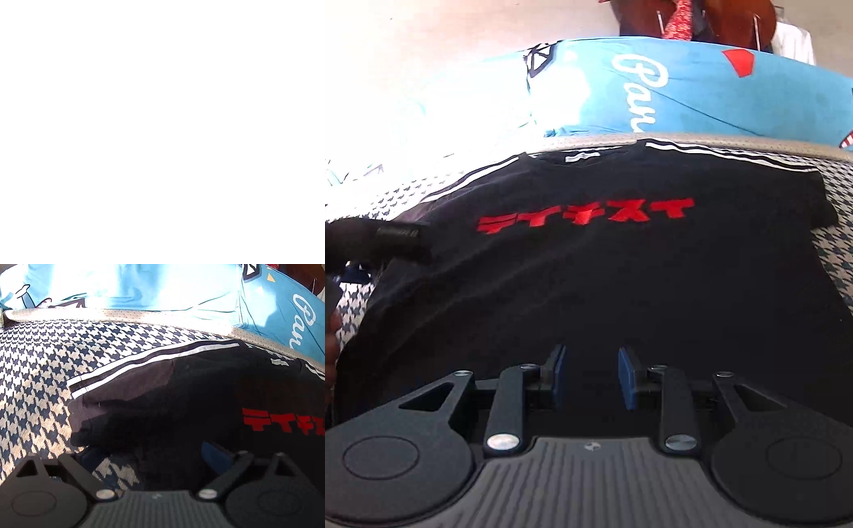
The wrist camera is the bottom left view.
Distance of the houndstooth cover at (24, 380) from the lens?
Options: 26.0 inches | 13.9 inches | 7.4 inches | 48.7 inches
Answer: 7.4 inches
Can you tell if the spot at (124, 326) is closer to the camera than the spot at (178, 495)?
Options: No | Yes
Answer: No
What's the depth of the spot at (228, 381) in this frame?
Options: 8.1 inches | 5.7 inches | 11.5 inches | 16.4 inches
Answer: 8.1 inches
